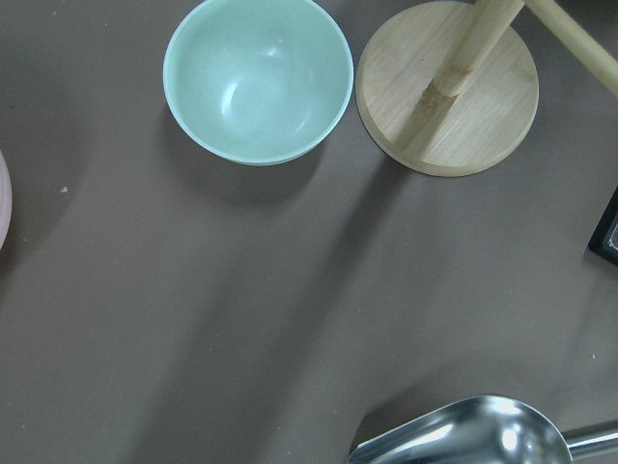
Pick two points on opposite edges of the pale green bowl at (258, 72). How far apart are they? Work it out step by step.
Real size ≈ 13.2 cm
Edges: (163, 82), (351, 82)
Size in pixels = 351 - 163 = 188 px
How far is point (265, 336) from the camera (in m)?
0.344
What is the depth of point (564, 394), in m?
0.340
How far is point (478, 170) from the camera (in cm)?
36.3
